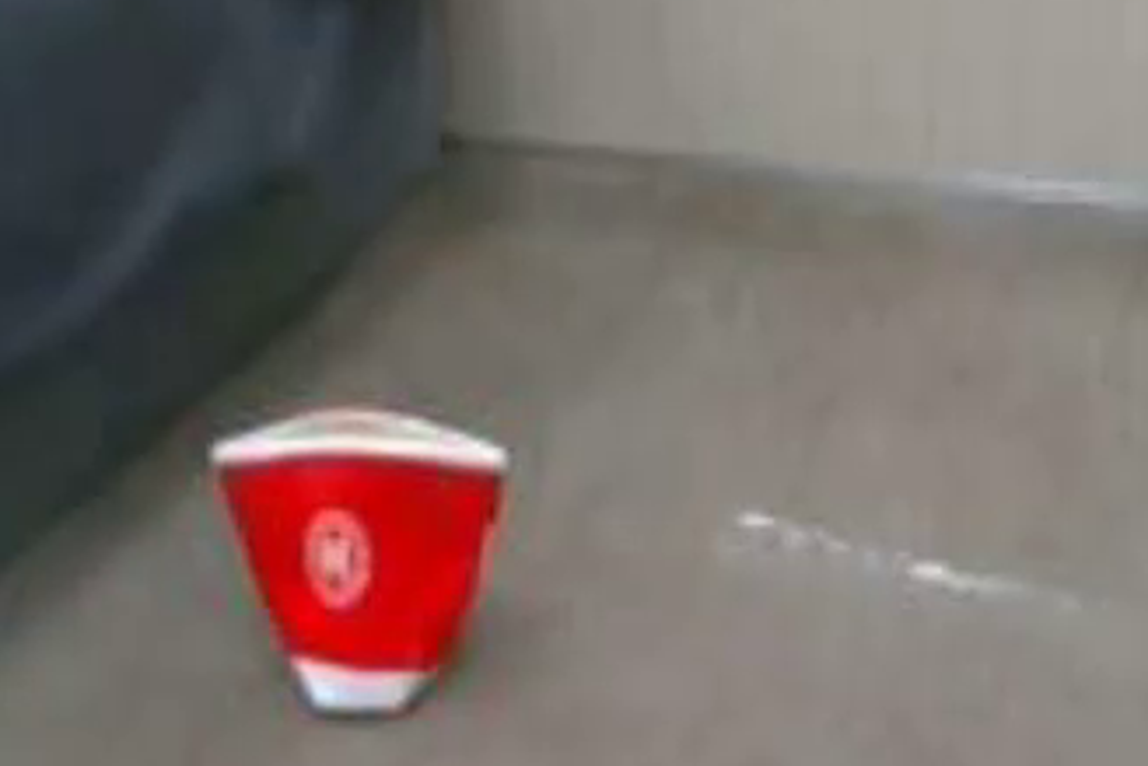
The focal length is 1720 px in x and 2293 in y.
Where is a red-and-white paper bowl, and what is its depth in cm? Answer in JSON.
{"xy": [362, 508], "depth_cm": 84.8}
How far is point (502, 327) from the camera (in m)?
1.182
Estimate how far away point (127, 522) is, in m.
1.046
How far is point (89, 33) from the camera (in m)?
0.960
